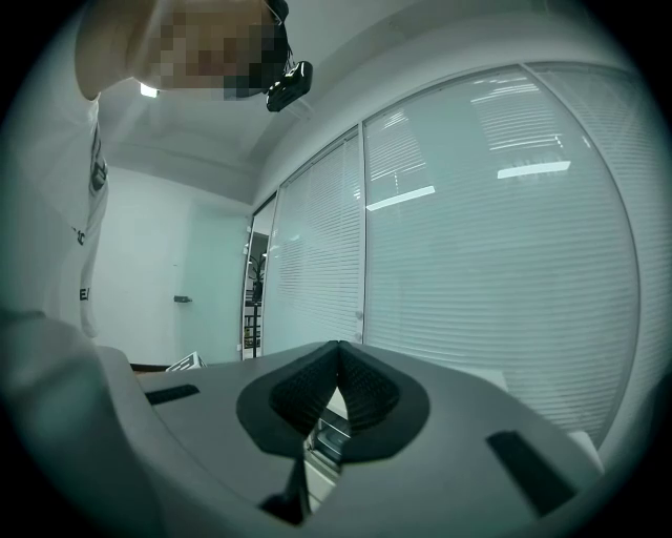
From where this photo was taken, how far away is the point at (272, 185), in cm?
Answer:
167.8cm
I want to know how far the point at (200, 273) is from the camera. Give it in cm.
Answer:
161.0cm
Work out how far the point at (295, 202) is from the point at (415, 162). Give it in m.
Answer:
0.961m
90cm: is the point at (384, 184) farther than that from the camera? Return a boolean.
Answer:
False
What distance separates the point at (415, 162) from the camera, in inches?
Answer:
22.5in
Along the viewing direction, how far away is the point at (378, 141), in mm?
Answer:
723mm
